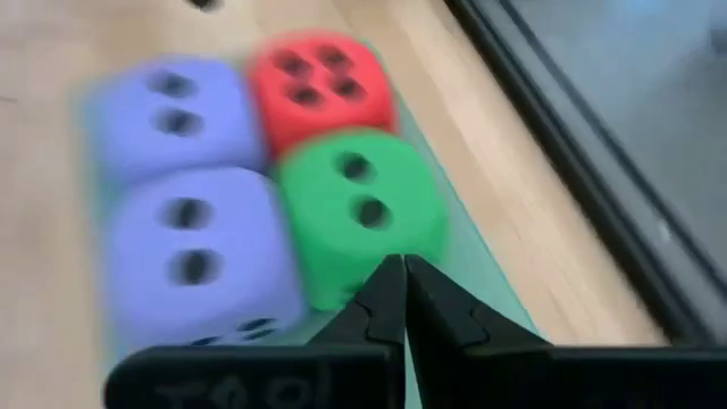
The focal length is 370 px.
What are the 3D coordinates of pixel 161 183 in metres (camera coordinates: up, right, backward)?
(0.011, -0.096, -0.173)

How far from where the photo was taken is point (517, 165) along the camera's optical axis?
1.017 feet

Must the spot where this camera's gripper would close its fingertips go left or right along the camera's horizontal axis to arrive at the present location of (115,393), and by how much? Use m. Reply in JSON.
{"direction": "left", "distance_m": 0.036}

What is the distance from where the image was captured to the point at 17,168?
0.251 metres

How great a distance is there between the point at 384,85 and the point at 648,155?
271 mm

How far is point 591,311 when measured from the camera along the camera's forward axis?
0.258 m

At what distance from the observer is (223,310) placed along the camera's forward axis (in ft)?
0.502

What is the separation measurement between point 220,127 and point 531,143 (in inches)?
10.09

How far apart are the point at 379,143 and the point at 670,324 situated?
0.241m

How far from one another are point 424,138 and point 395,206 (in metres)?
0.147

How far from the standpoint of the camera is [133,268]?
156 mm

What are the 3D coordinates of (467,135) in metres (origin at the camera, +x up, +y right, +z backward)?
(0.062, 0.087, -0.318)

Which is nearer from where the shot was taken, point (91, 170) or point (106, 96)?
point (106, 96)

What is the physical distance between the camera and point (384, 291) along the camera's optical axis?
7.9cm

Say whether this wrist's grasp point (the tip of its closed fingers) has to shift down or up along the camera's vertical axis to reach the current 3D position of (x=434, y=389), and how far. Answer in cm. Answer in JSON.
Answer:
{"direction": "down", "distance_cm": 1.8}

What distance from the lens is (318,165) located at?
18.4cm

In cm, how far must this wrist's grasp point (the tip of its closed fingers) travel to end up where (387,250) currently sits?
5.9

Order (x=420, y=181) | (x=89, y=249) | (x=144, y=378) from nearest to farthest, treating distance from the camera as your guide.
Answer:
(x=144, y=378) < (x=420, y=181) < (x=89, y=249)

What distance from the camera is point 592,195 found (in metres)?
0.289

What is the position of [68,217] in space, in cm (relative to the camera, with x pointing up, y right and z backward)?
(-0.7, -19.5, -24.1)

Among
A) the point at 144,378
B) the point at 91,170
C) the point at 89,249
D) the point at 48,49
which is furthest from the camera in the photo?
the point at 48,49

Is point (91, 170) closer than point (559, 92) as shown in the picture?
Yes

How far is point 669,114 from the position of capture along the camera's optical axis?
14.32 inches

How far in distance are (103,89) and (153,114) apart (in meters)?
0.032

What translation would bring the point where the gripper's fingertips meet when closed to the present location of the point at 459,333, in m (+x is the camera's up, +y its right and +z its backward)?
(-0.003, 0.005, 0.047)

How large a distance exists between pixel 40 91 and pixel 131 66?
0.066m

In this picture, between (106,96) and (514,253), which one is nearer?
(106,96)
